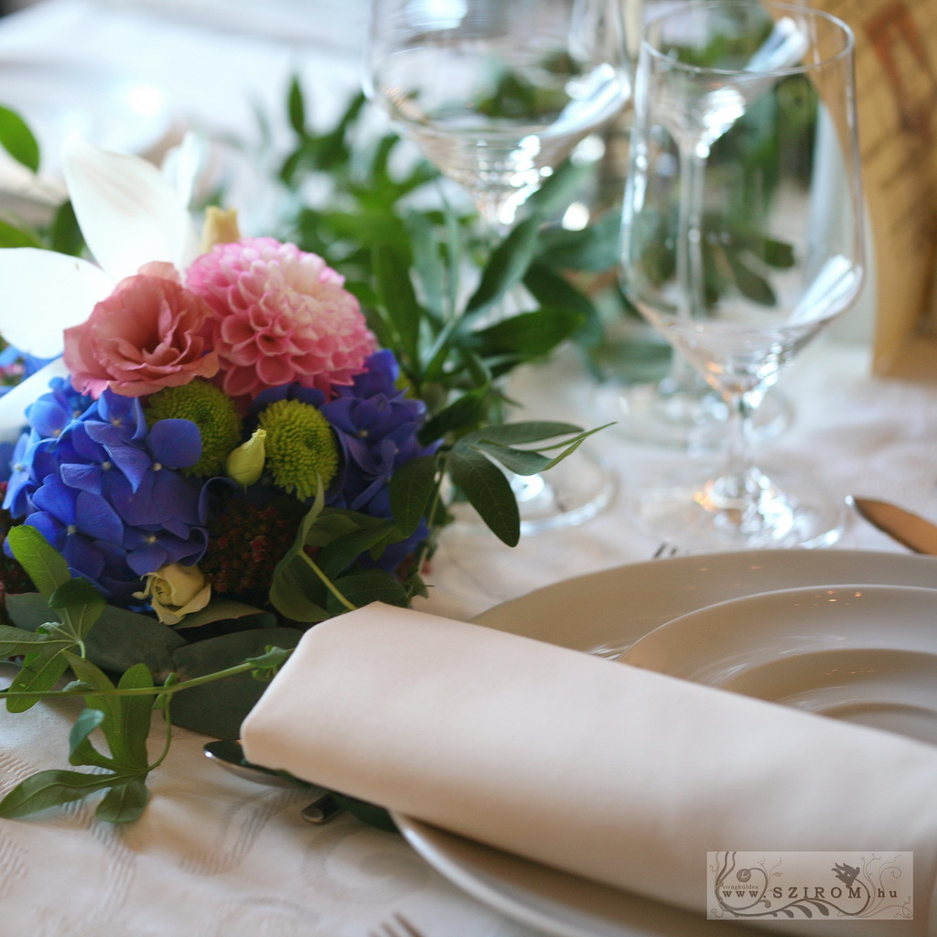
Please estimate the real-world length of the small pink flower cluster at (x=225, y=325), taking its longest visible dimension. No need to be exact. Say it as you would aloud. One hundred twenty-three millimetres.
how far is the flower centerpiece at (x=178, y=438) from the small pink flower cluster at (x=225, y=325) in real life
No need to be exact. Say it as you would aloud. Fifty-seven millimetres.
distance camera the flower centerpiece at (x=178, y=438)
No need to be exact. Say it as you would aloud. Seven hundred twenty-one millimetres.
